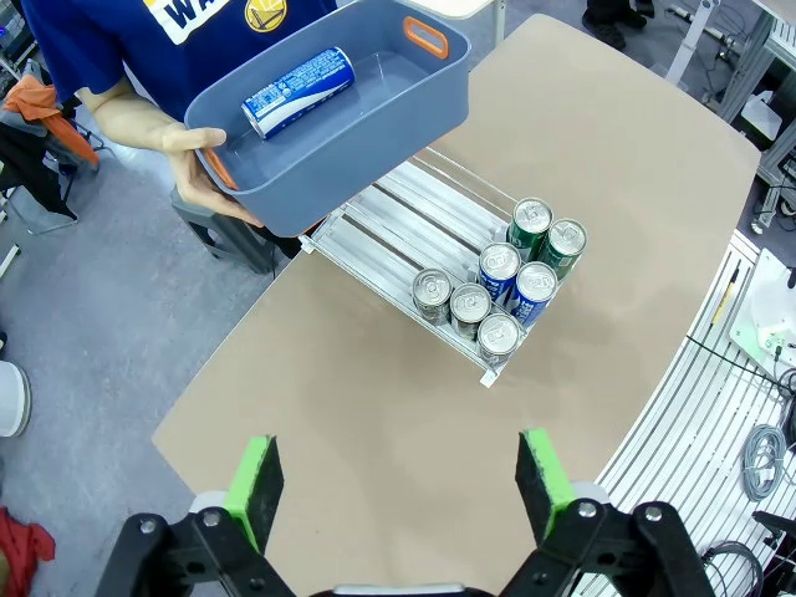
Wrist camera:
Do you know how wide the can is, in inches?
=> About 1.9 inches
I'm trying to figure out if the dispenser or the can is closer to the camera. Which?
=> The can
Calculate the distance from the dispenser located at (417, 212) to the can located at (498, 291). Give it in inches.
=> About 8.9 inches
